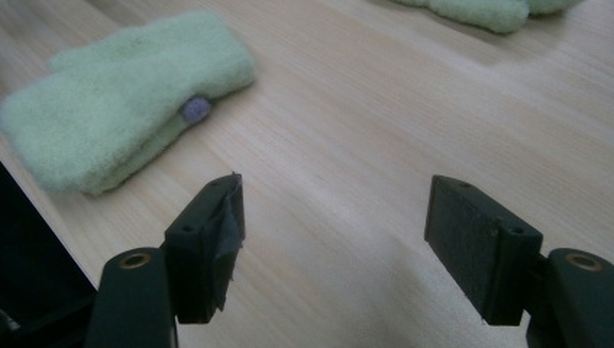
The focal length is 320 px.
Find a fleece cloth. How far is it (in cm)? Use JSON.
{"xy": [93, 121], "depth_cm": 13.4}
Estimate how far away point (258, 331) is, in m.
0.113
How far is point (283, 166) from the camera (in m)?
0.144
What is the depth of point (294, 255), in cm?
12.5
